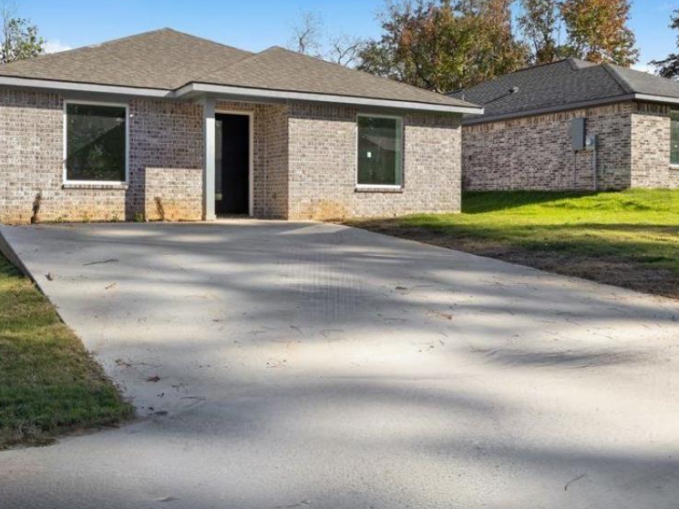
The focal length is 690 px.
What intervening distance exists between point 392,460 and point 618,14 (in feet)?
131

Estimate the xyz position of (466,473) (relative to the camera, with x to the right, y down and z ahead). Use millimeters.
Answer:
(563, 969, 3145)

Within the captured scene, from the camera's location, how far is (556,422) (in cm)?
382

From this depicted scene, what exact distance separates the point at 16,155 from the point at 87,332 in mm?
9115

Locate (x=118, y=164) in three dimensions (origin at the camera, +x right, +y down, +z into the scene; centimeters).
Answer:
(-455, -186, 1419)

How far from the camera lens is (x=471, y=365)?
16.8 ft

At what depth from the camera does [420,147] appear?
16585 millimetres

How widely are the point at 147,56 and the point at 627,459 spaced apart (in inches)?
582

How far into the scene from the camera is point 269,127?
15685 millimetres

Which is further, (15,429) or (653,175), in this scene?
(653,175)

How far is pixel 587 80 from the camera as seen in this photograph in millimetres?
22093

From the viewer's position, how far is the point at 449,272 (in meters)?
8.87

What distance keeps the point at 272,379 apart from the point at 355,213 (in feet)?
37.4

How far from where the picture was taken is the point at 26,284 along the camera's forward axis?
7.37 m

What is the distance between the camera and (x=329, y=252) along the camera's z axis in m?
10.2

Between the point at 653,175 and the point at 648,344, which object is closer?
the point at 648,344

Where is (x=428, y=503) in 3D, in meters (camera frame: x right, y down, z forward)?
(0.36, 1.00, 2.85)

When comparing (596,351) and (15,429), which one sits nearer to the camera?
(15,429)

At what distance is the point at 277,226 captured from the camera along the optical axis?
13.6 meters

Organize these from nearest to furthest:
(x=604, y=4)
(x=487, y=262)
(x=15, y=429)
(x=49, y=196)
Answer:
(x=15, y=429)
(x=487, y=262)
(x=49, y=196)
(x=604, y=4)

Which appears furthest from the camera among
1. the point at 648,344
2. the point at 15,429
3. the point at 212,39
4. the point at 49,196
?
the point at 212,39

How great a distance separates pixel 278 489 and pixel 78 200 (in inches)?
477

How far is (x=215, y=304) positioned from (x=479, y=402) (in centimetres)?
327
